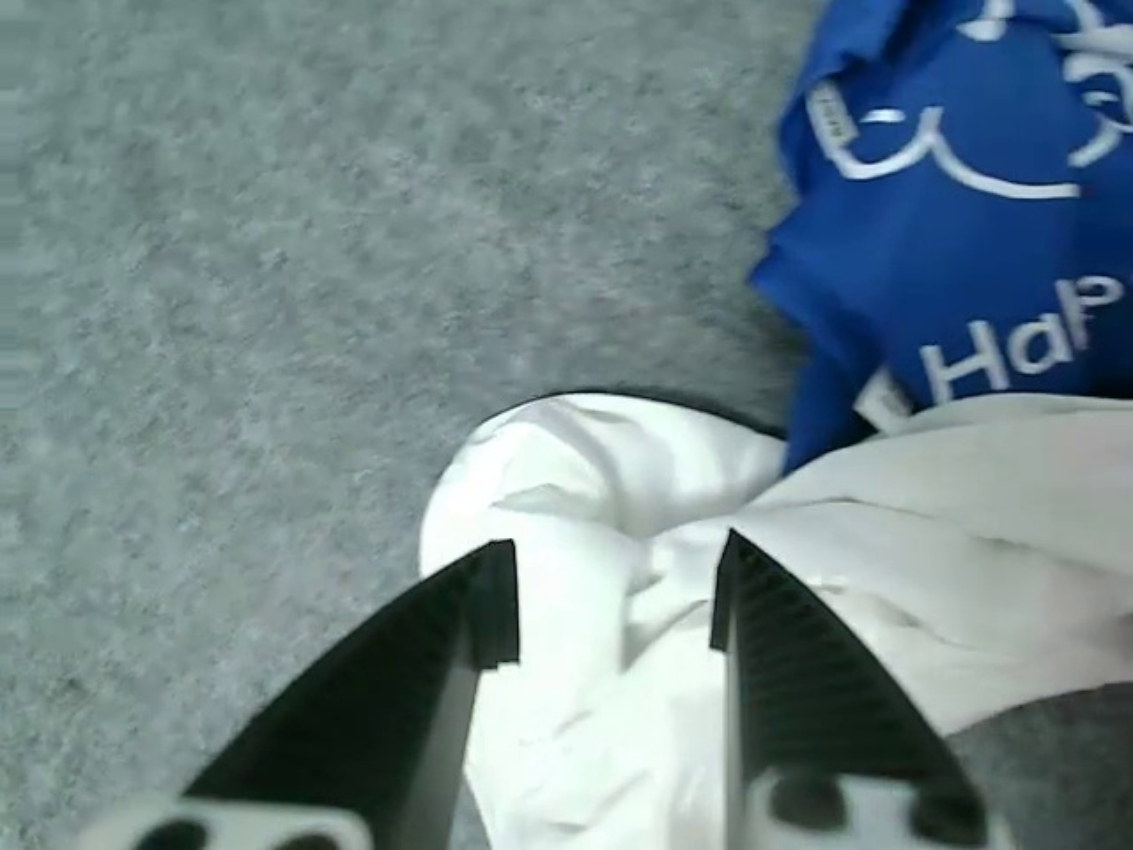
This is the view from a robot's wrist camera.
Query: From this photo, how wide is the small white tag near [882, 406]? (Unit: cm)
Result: approximately 1.3cm
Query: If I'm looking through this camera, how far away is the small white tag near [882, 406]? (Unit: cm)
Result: approximately 20.4cm
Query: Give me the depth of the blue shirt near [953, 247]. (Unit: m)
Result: approximately 0.190m
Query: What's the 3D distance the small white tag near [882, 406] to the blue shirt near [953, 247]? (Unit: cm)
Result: approximately 4.1cm
